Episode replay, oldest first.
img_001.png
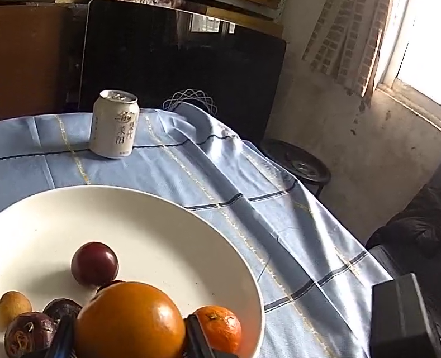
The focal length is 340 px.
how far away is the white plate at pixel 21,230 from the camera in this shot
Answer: 0.276 meters
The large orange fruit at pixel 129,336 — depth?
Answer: 0.090 meters
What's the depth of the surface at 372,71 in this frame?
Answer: 1.312 meters
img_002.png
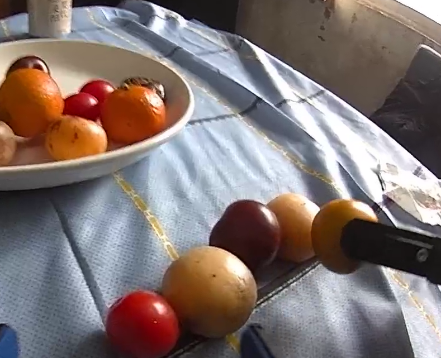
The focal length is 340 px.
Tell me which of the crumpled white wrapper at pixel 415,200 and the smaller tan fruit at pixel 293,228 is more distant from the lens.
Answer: the crumpled white wrapper
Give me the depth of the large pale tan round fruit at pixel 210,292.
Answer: 0.141 meters
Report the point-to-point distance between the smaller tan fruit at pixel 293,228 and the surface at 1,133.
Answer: 0.176 meters
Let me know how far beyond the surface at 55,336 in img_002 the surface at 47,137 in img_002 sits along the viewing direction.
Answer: 0.059 meters
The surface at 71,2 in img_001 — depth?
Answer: 1.111 meters
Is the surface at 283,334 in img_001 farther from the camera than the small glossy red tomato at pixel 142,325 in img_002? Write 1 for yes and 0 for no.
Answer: 1
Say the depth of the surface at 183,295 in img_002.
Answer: 0.142 meters
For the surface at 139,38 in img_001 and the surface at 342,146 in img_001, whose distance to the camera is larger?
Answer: the surface at 342,146 in img_001
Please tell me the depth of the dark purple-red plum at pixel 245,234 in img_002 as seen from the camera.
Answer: 0.173 meters
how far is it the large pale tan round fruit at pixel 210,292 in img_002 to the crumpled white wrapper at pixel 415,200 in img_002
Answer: 0.284 meters
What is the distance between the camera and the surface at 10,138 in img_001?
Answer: 0.447 meters
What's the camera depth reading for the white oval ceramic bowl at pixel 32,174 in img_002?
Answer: 0.157 meters
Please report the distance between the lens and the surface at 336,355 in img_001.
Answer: 0.309 meters
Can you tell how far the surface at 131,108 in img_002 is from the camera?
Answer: 0.223 meters
